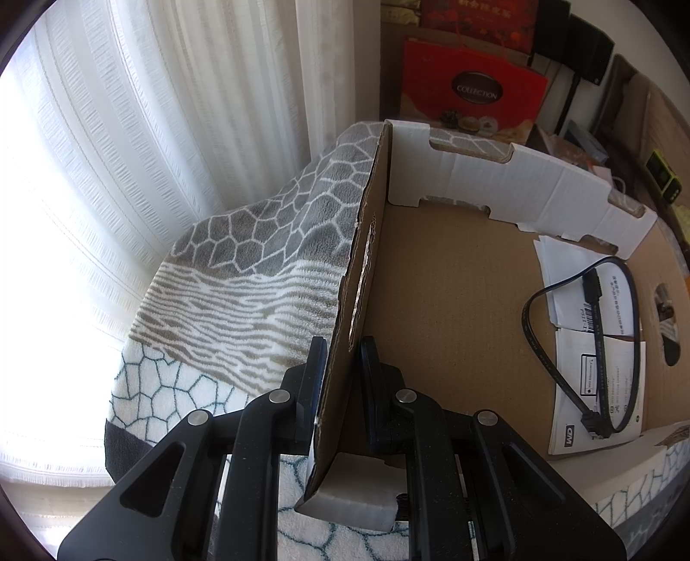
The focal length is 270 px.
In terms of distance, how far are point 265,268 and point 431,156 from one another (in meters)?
0.153

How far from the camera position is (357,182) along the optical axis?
0.198 m

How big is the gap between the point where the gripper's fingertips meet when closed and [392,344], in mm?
26

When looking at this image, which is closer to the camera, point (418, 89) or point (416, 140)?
point (416, 140)

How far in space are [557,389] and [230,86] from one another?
0.353m

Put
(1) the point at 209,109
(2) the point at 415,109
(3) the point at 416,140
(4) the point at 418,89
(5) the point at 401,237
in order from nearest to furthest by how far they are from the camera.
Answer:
1. (3) the point at 416,140
2. (5) the point at 401,237
3. (1) the point at 209,109
4. (4) the point at 418,89
5. (2) the point at 415,109

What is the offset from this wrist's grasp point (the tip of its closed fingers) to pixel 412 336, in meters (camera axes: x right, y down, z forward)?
(0.036, -0.005, 0.003)

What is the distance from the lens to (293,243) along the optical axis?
19.5 centimetres

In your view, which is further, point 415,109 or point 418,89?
point 415,109

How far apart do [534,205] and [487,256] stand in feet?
0.186

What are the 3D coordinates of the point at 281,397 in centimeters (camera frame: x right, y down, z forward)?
(-1.9, 3.7, 7.5)

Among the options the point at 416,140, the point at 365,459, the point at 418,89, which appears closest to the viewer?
the point at 365,459

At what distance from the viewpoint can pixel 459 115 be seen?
1.538 feet

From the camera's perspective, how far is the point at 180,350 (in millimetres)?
198

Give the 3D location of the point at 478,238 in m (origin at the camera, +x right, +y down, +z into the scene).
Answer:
(0.091, -0.027, 0.161)

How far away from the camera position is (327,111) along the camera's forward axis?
242mm

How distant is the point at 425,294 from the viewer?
0.475ft

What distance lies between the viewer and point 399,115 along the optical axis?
0.514 metres

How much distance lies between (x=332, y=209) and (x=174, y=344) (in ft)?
0.593

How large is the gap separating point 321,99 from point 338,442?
28.9 cm

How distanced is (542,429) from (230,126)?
36.2 cm

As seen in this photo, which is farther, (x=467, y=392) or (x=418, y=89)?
(x=418, y=89)

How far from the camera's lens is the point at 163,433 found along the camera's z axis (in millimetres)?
166

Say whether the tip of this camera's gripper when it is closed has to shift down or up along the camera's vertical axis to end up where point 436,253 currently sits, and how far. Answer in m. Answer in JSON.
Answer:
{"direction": "up", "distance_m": 0.051}

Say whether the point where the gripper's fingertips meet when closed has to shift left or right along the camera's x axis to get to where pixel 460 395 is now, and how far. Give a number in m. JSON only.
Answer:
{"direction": "right", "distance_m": 0.059}

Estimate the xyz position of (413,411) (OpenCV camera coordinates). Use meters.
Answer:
(0.021, 0.039, 0.070)

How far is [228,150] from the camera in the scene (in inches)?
10.30
